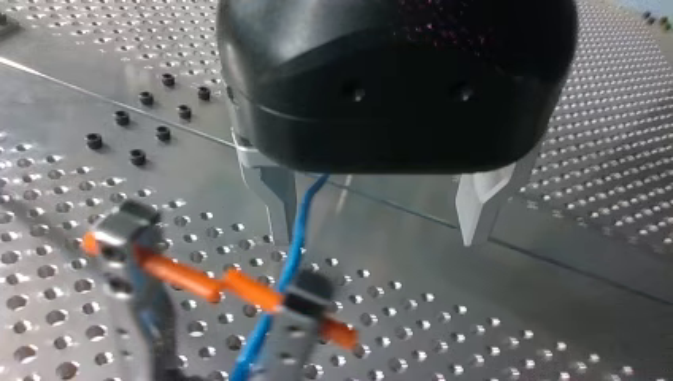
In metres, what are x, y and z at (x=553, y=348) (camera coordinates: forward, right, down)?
(0.278, 0.122, 0.084)

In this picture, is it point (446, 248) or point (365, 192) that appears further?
point (365, 192)

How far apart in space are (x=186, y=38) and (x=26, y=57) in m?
0.127

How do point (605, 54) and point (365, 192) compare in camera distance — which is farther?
point (605, 54)

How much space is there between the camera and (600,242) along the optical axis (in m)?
0.360

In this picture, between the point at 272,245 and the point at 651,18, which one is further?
the point at 651,18

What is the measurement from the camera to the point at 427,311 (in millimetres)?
276

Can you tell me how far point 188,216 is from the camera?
11.32 inches

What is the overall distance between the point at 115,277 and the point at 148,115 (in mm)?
309

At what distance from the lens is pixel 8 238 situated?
25.4cm

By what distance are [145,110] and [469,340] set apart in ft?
0.879

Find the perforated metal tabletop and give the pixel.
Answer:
(556, 119)

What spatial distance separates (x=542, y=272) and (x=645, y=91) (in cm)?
40.9

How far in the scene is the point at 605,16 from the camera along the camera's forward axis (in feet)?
2.596

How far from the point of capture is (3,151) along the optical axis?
11.47 inches

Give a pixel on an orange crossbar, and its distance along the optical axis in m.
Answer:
[256, 291], 0.065 m

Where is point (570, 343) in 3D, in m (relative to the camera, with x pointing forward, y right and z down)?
(0.284, 0.135, 0.083)

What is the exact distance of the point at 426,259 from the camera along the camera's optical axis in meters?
0.306

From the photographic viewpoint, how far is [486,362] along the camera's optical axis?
0.261m
